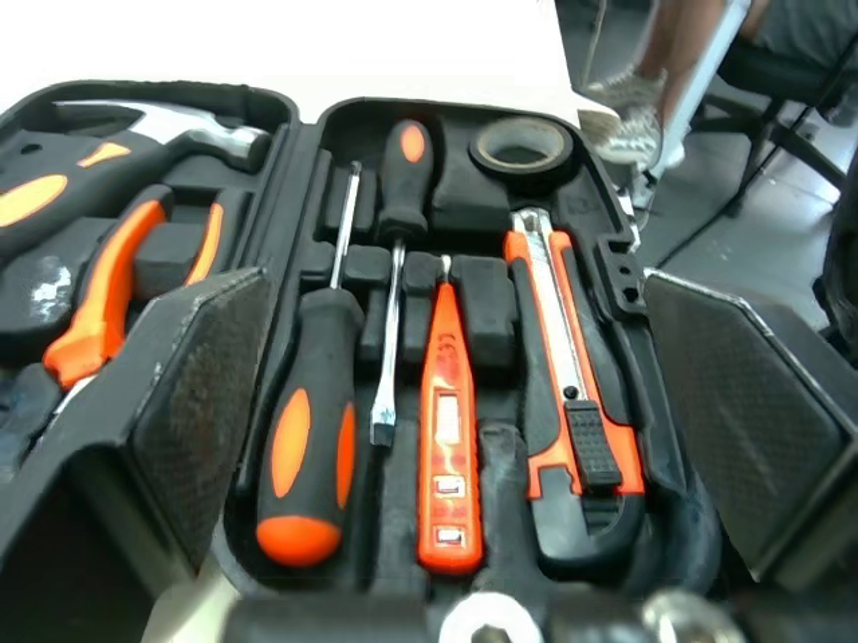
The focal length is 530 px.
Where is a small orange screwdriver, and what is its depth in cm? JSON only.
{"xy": [448, 512], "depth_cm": 14.5}
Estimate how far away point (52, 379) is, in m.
0.154
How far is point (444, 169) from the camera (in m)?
0.250
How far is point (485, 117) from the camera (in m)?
0.274
